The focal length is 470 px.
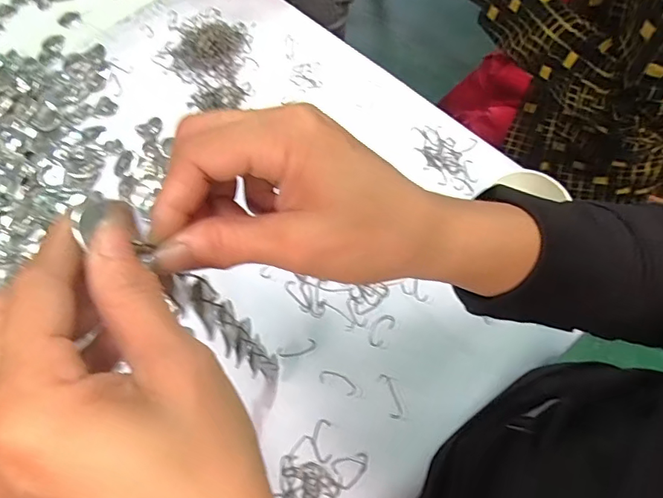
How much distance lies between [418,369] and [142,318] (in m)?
0.389

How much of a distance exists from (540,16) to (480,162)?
17.5 centimetres

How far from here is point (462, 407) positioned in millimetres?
465

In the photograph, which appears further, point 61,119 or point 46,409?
point 61,119

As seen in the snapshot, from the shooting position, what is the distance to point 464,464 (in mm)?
374

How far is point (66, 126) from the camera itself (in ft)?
2.112

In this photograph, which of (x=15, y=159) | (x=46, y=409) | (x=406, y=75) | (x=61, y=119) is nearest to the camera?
(x=46, y=409)

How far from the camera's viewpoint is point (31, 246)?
542mm

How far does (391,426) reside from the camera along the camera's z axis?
46.8cm

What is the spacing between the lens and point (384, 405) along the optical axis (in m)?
0.478

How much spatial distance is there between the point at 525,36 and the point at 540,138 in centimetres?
17.8

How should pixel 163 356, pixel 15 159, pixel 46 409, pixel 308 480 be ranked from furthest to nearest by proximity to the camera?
pixel 15 159, pixel 308 480, pixel 163 356, pixel 46 409

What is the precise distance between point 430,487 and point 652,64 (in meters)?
0.430

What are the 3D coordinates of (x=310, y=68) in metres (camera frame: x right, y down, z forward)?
(-0.031, -0.264, 0.691)

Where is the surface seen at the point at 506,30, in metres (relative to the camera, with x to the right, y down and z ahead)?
(0.214, -0.266, 0.574)

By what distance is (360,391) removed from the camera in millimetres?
485

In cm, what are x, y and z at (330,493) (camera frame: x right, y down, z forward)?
(-0.1, 23.0, 44.4)

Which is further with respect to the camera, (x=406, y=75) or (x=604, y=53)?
(x=406, y=75)

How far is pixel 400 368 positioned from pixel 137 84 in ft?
1.795

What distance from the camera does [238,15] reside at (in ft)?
2.425

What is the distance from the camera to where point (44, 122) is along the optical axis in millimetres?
657

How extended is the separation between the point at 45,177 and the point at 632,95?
2.217 feet

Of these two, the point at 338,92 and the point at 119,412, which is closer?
the point at 119,412
